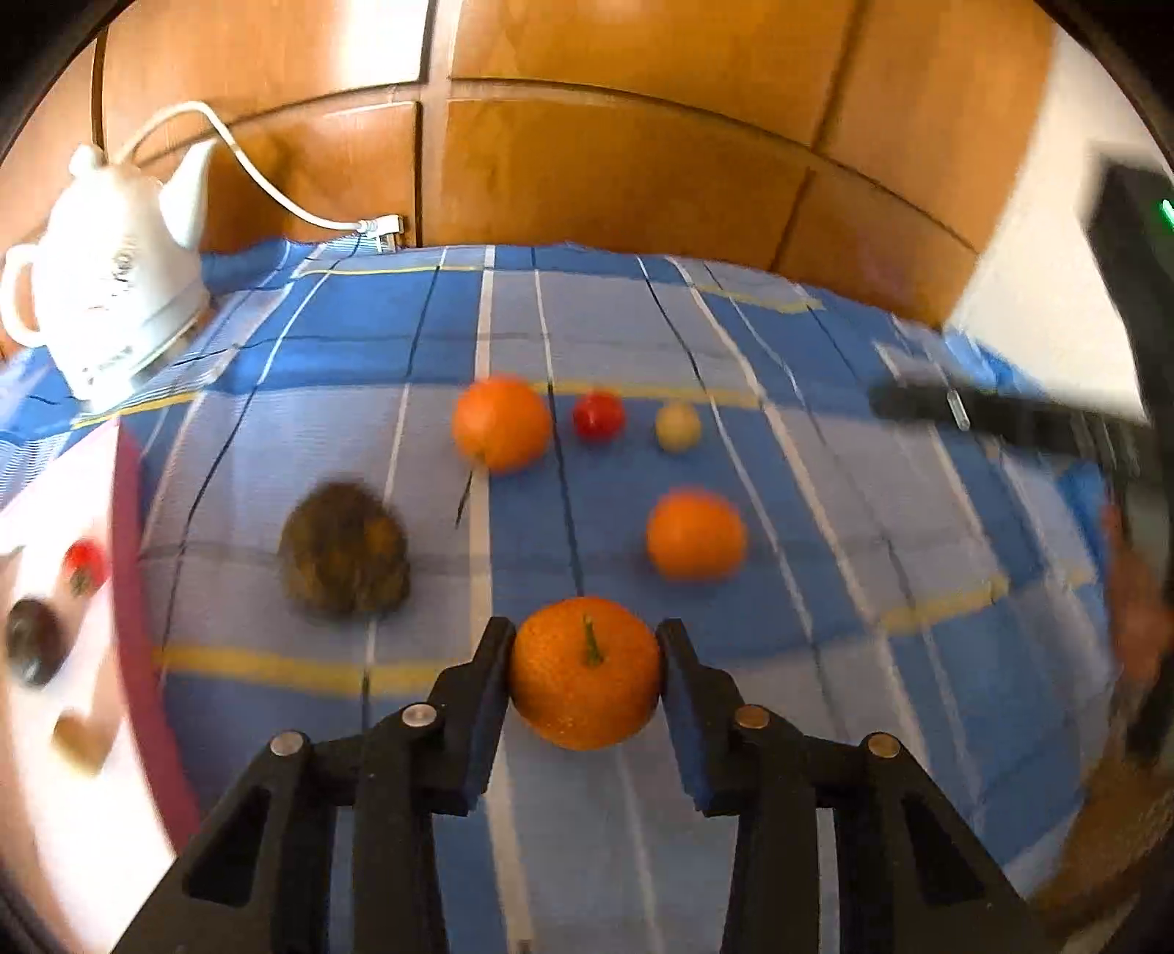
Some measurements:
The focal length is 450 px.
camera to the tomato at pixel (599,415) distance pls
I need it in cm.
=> It's 20.8 centimeters away.
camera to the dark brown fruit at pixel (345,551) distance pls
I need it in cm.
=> It's 13.3 centimeters away.
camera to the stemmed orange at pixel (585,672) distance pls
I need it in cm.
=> It's 9.2 centimeters away.
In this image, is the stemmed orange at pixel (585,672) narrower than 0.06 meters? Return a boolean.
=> True
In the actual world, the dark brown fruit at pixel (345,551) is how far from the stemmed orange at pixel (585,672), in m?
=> Looks like 0.091 meters.
